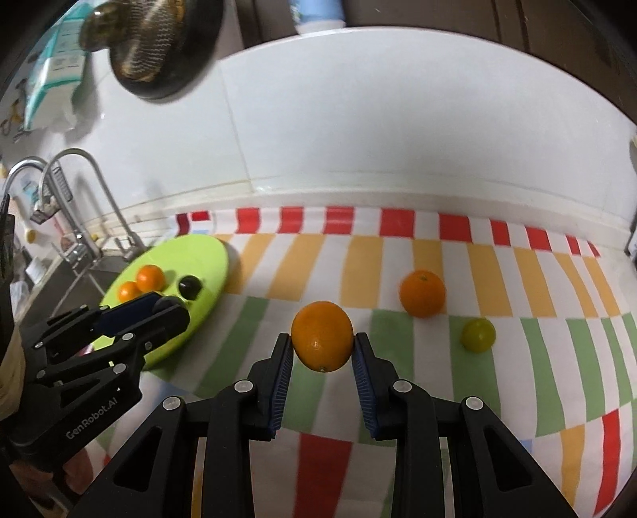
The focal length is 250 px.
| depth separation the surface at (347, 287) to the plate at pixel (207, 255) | 4.8 centimetres |
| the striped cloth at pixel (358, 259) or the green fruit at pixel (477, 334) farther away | The striped cloth |
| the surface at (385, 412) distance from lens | 6.9 centimetres |
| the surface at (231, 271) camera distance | 28.3 centimetres |
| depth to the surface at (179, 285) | 23.5 centimetres |
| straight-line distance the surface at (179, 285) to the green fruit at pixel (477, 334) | 28.7 centimetres |
